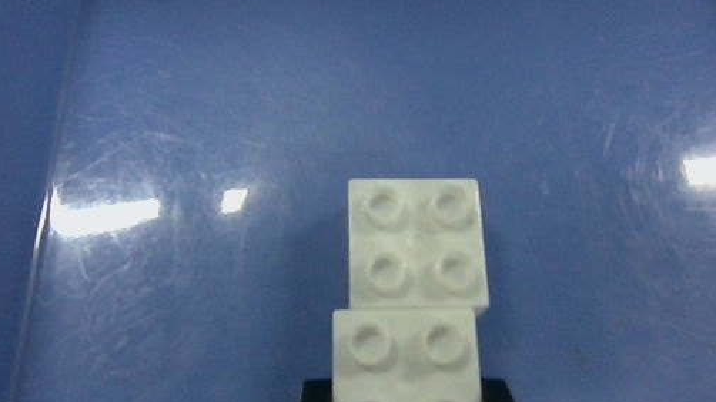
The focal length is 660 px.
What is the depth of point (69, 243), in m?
0.172
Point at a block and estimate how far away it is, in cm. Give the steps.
Position in the image: (407, 395)
Endpoints: (332, 387), (479, 384)
Span in the image = sqrt((479 - 332)**2 + (387 - 384)**2) = 147 px
Physical span ~ 3.2 cm
Depth = focal length * physical span / span in the image = 660 * 3.2 / 147 = 14.4 cm
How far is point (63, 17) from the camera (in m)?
0.197
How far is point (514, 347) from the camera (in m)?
0.167
